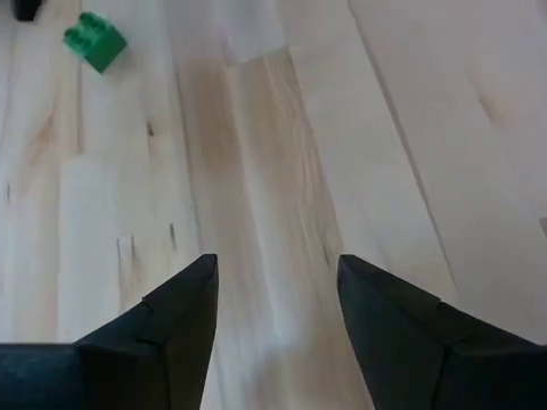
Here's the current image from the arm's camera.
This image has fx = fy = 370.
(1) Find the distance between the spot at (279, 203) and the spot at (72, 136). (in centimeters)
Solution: 16.6 centimeters
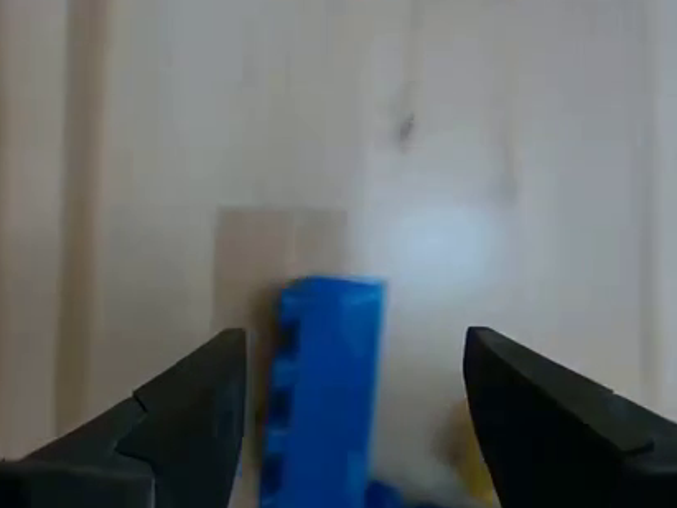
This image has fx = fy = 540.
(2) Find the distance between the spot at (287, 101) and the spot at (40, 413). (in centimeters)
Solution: 11.4 centimeters
